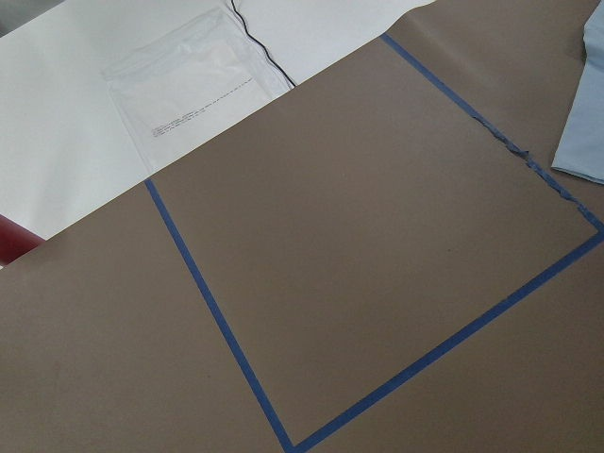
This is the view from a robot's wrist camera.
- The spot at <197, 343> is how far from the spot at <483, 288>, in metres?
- 0.319 metres
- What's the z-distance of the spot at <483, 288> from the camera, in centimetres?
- 46.6 centimetres
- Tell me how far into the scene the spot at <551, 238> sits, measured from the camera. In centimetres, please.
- 47.5 centimetres
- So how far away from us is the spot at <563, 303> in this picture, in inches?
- 17.5 inches
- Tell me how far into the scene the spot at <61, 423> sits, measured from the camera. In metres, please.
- 0.487 metres
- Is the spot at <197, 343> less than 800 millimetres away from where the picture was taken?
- yes
